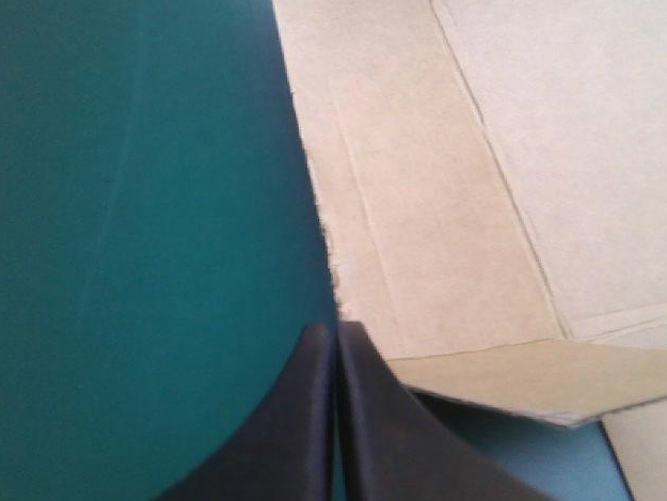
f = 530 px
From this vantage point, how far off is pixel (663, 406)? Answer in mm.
It's roughly 211mm from the lens.
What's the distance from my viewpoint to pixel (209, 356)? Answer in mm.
Maybe 250mm.
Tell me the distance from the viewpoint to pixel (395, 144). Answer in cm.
27.5cm or so.
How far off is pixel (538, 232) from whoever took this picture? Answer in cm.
Estimated at 24.4cm.
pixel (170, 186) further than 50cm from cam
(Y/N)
N
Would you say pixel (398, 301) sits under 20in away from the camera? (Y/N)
Y
